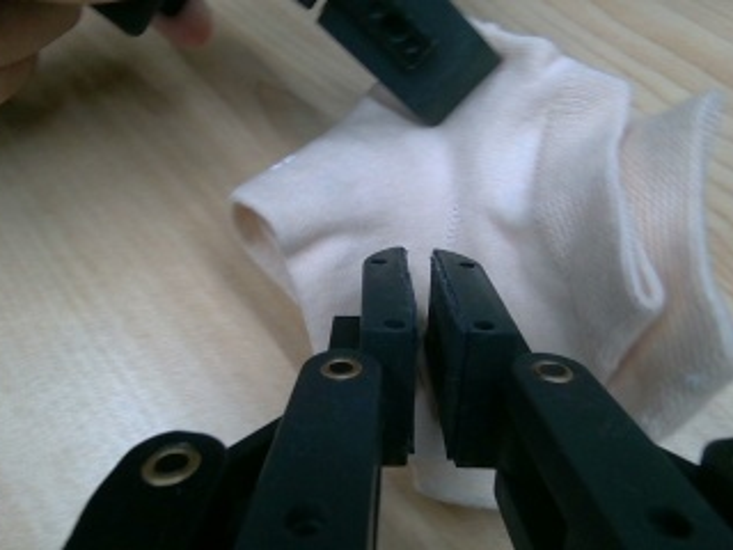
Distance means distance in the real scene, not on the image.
Going straight from the spot at pixel 287,63 to the spot at pixel 344,202 covers 8.0 centimeters.
In this photo, of the spot at pixel 548,173 and the spot at pixel 287,63, the more distant one is the spot at pixel 287,63.
The spot at pixel 234,374 has a depth from the camera of 11.5 centimeters.
Out of the spot at pixel 305,37 and the spot at pixel 344,202, the one further from the camera is the spot at pixel 305,37.
The spot at pixel 447,514 sits 9.3 centimeters from the camera.
Seen from the camera, the spot at pixel 592,90 lies at a depth of 10.2 centimeters.
